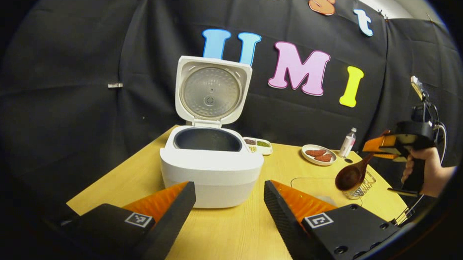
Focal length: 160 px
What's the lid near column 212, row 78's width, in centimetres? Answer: 23.3 centimetres.
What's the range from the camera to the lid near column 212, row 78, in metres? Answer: 0.492 metres.
